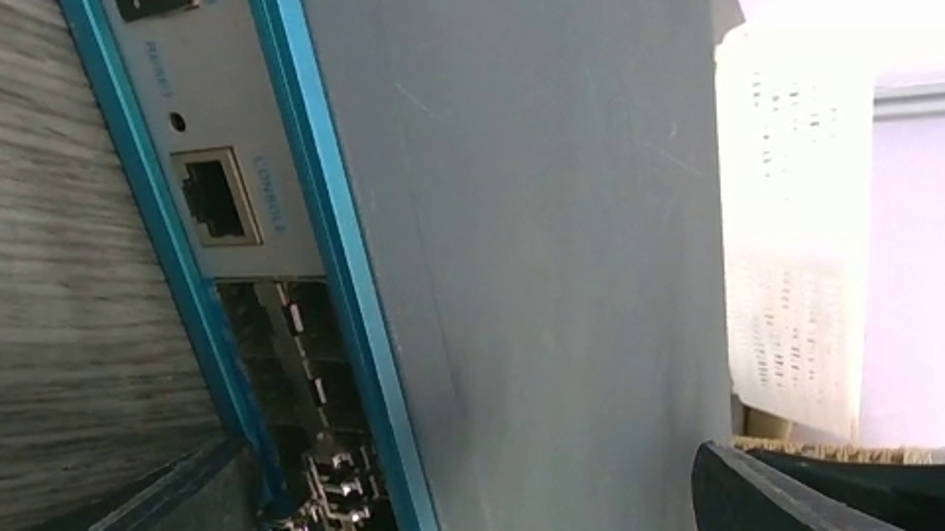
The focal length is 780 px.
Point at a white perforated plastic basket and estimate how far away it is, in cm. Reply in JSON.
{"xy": [794, 87], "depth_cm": 55.3}
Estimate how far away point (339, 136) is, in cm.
11.3
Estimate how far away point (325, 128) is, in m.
0.110
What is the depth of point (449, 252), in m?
0.145
